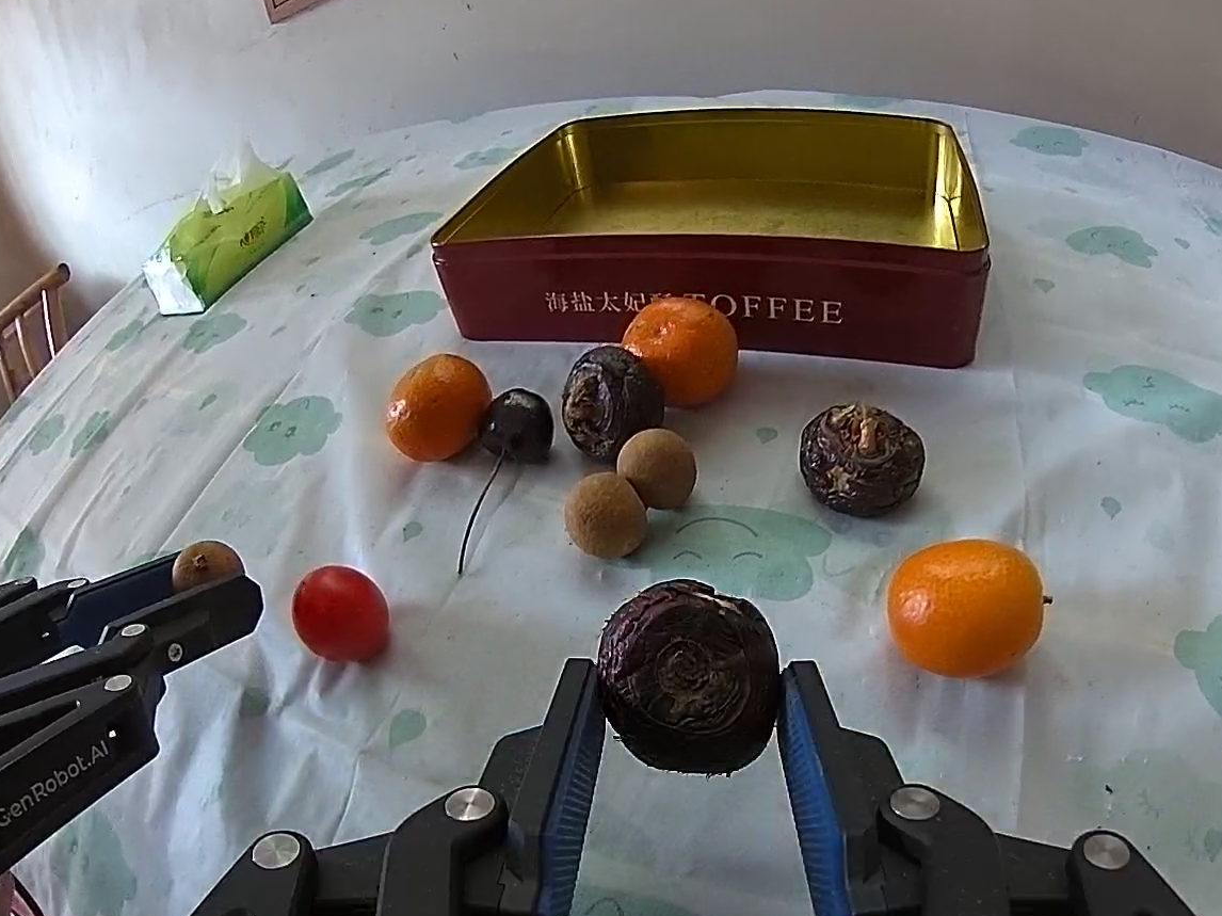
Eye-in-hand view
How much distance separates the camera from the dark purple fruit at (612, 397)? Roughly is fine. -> about 0.20 meters
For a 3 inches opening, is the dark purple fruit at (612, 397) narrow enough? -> yes
